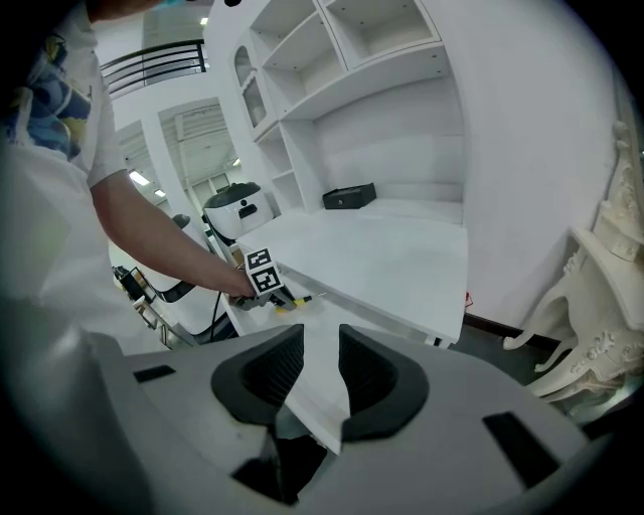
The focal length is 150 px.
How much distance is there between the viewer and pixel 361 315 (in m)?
0.38

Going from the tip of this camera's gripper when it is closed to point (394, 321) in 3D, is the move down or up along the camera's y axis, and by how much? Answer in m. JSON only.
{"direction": "down", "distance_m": 0.111}

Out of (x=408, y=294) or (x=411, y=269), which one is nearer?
(x=408, y=294)

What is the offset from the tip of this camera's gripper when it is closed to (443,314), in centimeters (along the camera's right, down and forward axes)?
(19.9, 4.4, 9.4)

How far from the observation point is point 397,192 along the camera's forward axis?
643 mm

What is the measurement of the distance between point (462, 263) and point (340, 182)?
73.6 centimetres

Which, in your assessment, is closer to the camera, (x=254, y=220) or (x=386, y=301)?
(x=386, y=301)

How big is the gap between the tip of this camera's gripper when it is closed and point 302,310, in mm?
368

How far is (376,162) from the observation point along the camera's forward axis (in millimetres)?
628

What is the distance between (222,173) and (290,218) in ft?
16.23

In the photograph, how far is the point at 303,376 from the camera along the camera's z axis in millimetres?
290

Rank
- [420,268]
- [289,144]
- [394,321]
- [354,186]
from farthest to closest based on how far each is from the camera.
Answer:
1. [354,186]
2. [289,144]
3. [394,321]
4. [420,268]

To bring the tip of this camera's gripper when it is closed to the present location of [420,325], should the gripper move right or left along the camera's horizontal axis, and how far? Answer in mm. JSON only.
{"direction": "right", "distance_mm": 156}

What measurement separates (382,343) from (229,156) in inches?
213.87

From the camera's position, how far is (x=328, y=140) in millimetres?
716

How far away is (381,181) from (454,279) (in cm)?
58.2

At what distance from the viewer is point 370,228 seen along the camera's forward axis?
1.620ft

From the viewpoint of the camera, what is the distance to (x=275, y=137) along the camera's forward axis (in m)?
0.74

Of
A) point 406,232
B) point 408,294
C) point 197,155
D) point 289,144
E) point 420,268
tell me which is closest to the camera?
point 408,294

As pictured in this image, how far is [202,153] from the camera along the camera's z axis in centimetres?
277.9

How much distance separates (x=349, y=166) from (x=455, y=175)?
498 mm

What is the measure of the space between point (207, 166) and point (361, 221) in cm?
542.7

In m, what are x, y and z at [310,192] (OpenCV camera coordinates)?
(-0.075, -0.333, 0.781)

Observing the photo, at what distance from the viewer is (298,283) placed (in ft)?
1.83

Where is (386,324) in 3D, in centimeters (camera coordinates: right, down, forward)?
(15.3, 17.1, 33.9)

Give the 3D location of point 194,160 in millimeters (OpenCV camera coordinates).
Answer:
(-3308, -2408, 2812)

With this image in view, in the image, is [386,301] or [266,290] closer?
[386,301]
